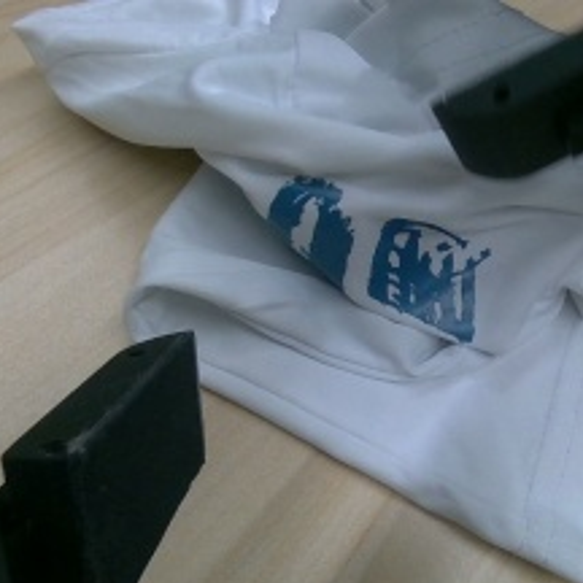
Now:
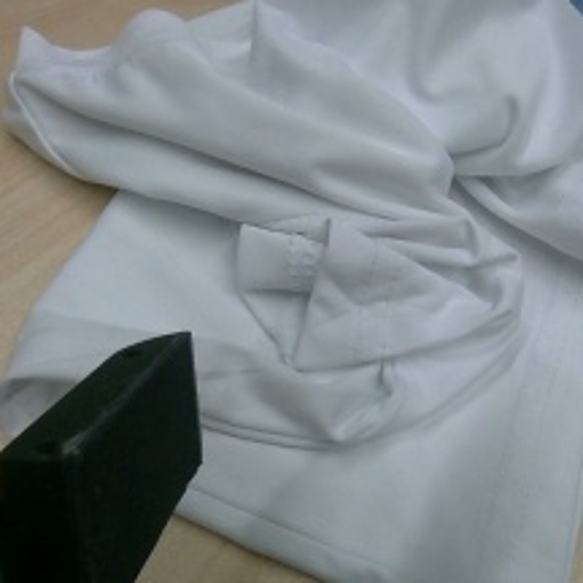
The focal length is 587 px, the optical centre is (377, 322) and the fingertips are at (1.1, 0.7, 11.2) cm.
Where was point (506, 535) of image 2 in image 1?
[552, 471]
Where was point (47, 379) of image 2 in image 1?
[175, 289]
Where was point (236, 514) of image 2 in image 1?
[327, 428]
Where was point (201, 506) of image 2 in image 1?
[297, 418]
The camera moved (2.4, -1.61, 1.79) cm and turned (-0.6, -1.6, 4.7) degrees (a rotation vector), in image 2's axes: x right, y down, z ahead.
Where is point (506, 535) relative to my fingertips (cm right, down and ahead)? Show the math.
In image 1: (552, 471)
Lens distortion: small
Without the rotation = (552, 471) rotated by (0.6, 1.6, -4.7) degrees = (581, 450)
Disparity in y = 450 - 535 = -85 px
Pixels from centre = 450 - 322 = 128 px
Depth = (focal length · move down - pixels from centre · move ahead) / disparity = (587 · (-1.61) - 128 · 1.79) / (-85) = (-945.07 - 229.12) / (-85) = -1174.19 / (-85) = 13.8 cm
Right of the camera = (x - centre x) · depth / focal length = (506 - 377) · 13.8 / 587 = 3.0 cm
Down from the camera = (y - centre y) · depth / focal length = (535 - 322) · 13.8 / 587 = 5.0 cm
Offset = (right, down, depth) - fingertips = (3.0, 5.0, 13.8) - (1.1, 0.7, 11.2) = (1.9, 4.3, 2.6) cm
If I closed now, would that point be between the fingertips? no
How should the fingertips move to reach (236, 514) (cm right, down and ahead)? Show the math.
In image 1: (327, 428)
Lens distortion: small
Without the rotation = (327, 428) rotated by (0.6, 1.6, -4.7) degrees = (352, 425)
Disparity in x = 352 - 236 = 116 px
Pixels from centre = 352 - 377 = -25 px
Depth = (focal length · move right - pixels from centre · move ahead) / disparity = (587 · 2.4 - (-25) · 1.79) / 116 = (1408.8 - (-44.75)) / 116 = 1453.55 / 116 = 12.5 cm
Right of the camera = (x - centre x) · depth / focal length = (236 - 377) · 12.5 / 587 = -3.0 cm
Down from the camera = (y - centre y) · depth / focal length = (514 - 322) · 12.5 / 587 = 4.1 cm
Offset = (right, down, depth) - fingertips = (-3.0, 4.1, 12.5) - (1.1, 0.7, 11.2) = (-4.1, 3.4, 1.3) cm
If I closed now, would that point be between the fingertips? no
